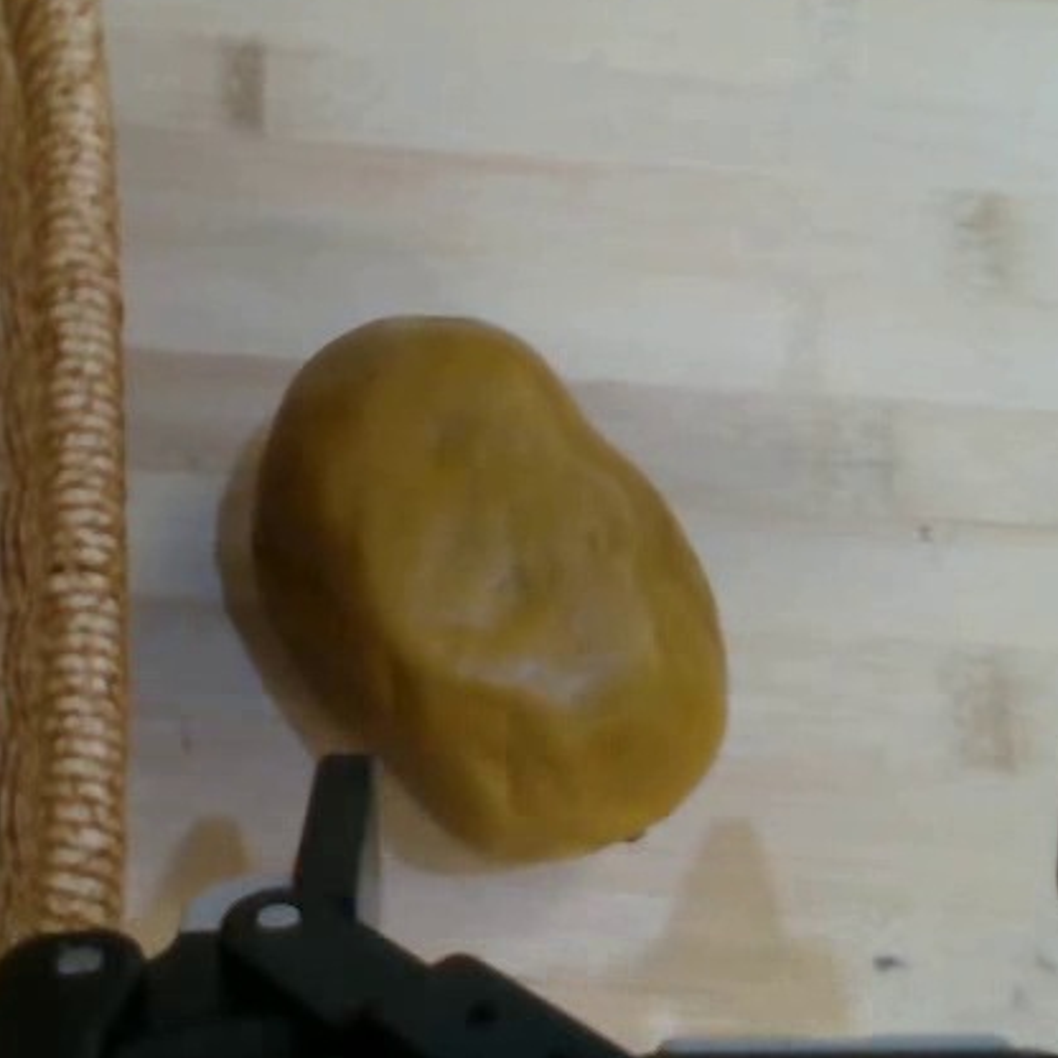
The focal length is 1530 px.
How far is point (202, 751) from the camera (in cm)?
26.2
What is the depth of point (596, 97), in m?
0.31
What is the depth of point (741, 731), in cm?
27.1
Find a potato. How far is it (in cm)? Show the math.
Location: (489, 581)
Edges: (285, 391), (663, 821)
Span in the image = √((663 - 285)² + (821 - 391)²) = 573 px
True span ≈ 9.0 cm
Depth = focal length × true span / span in the image = 1530 × 9.0 / 573 = 24.0 cm
